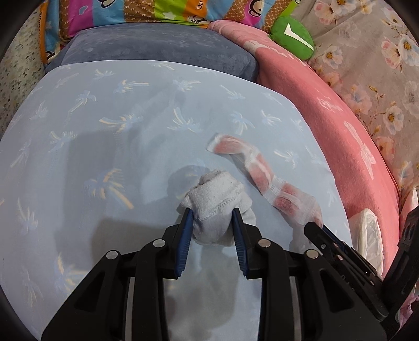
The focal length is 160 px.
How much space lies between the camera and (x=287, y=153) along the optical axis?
0.243m

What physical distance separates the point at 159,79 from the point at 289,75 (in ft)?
1.451

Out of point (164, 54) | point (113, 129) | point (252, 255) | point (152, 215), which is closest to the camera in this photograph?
point (252, 255)

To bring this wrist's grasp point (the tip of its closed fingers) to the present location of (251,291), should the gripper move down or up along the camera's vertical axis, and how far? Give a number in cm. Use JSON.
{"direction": "down", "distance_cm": 8.2}

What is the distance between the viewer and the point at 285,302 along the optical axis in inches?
1.53

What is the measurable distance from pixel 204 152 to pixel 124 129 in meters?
0.098

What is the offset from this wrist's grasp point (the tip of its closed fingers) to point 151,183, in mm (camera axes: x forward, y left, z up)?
(15, 58, 24)

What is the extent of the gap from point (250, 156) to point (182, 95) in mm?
136

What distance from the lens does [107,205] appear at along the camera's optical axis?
0.120 metres

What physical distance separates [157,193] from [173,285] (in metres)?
0.085

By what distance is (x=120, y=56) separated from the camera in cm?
27.0

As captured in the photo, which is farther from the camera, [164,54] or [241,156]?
[164,54]

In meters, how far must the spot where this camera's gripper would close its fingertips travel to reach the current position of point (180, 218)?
0.031

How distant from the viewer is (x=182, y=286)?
0.110 metres

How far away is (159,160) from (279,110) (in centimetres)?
27.4

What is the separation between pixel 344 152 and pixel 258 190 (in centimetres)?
37.2

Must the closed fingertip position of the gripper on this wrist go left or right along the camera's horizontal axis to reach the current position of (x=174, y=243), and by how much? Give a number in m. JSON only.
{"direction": "left", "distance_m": 0.020}

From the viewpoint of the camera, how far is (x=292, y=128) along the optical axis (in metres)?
0.292

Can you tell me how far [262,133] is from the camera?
0.792ft

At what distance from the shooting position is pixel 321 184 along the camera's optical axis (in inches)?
9.54

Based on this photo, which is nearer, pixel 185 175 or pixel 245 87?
pixel 185 175

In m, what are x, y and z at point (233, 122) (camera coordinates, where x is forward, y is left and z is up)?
(0.228, -0.029, 0.073)

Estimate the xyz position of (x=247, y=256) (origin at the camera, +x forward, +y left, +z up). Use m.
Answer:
(0.067, -0.016, -0.040)

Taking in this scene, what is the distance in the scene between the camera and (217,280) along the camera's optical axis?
0.122 meters

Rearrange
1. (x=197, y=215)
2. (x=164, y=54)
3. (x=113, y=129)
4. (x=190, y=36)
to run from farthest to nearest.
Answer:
(x=190, y=36) > (x=164, y=54) > (x=113, y=129) > (x=197, y=215)

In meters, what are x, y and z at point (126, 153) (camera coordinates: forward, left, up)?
(0.150, 0.089, 0.019)

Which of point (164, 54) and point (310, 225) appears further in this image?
point (164, 54)
